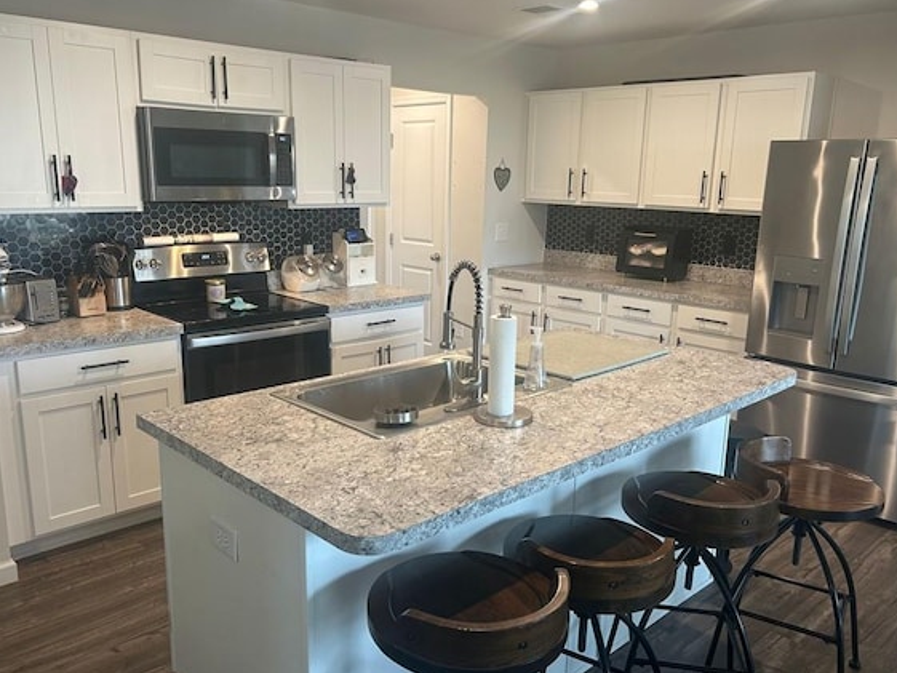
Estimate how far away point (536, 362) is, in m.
2.33
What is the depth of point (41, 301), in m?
3.15
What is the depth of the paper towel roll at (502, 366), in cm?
198.2
